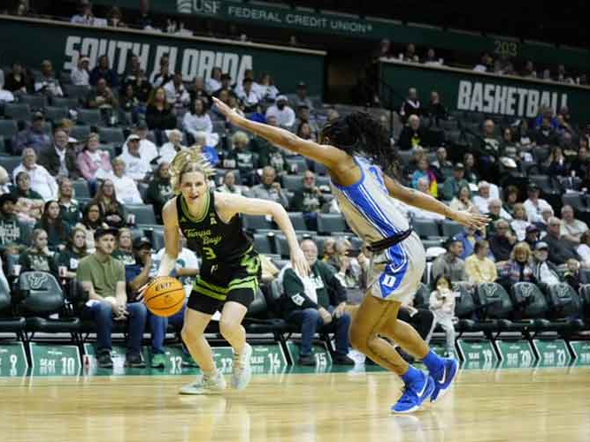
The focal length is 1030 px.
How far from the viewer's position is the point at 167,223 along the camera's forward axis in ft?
24.4

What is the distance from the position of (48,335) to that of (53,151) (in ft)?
12.9

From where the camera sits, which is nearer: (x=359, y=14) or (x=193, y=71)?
(x=193, y=71)

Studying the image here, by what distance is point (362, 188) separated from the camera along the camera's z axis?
21.4ft

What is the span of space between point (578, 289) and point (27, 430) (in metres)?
11.6

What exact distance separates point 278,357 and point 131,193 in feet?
12.3

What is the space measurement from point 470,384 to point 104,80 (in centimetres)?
1059

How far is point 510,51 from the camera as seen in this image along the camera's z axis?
27172 mm

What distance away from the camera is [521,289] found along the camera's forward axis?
14.5 m

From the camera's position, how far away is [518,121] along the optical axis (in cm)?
2402

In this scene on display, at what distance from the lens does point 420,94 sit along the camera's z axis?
24.6 meters

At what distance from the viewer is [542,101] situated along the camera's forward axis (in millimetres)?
26321

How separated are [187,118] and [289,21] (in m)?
7.69

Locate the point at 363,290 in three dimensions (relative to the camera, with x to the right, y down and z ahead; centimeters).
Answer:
(87, 89, 1316)

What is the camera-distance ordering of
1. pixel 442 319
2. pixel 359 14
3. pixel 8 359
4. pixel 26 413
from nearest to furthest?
pixel 26 413, pixel 8 359, pixel 442 319, pixel 359 14

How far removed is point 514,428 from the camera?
5869 mm

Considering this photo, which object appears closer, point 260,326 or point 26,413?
point 26,413

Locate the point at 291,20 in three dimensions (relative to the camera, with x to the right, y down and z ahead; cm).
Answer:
(-8, -469, 2408)

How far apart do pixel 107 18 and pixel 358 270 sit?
969cm

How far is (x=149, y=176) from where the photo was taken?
1532cm

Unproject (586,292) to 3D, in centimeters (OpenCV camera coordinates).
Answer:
(434, 106, 1540)

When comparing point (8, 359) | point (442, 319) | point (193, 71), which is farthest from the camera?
point (193, 71)

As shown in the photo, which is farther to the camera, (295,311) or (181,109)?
(181,109)
